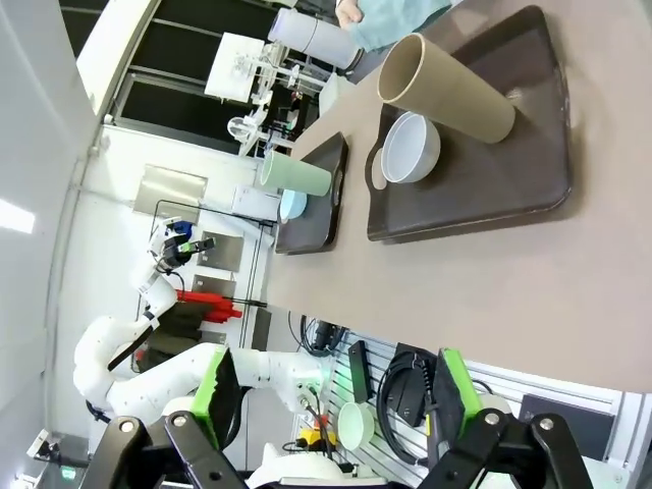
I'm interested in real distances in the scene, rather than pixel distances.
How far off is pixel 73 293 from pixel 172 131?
7.106 feet

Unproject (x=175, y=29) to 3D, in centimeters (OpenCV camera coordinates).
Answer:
(-193.7, -279.9, 374.6)

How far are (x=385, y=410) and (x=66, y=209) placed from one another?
389.0 centimetres

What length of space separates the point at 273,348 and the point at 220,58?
3.010 metres

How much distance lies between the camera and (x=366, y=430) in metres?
0.745

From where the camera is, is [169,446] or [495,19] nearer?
[169,446]

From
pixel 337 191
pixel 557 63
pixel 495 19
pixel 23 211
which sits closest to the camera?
pixel 557 63

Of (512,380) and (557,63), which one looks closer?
(557,63)

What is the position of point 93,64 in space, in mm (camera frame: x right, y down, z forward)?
(-2635, -2089, 3121)

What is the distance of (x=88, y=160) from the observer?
347.3 cm

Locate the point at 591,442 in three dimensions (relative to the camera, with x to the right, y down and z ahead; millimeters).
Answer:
(326, 237, 336)

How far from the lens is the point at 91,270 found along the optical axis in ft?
11.426

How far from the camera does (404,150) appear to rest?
556mm

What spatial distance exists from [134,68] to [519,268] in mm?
4687

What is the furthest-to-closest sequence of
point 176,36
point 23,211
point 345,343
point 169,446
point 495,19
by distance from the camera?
point 176,36 > point 23,211 > point 345,343 > point 495,19 > point 169,446

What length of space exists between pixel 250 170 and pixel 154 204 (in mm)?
1206

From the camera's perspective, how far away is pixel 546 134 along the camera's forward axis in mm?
354

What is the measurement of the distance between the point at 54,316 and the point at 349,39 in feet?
13.644

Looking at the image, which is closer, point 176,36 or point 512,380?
point 512,380

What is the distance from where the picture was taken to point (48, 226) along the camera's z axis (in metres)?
2.775

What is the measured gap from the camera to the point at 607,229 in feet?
0.910

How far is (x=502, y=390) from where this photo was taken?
491 mm

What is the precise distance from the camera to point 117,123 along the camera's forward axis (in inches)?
141.79
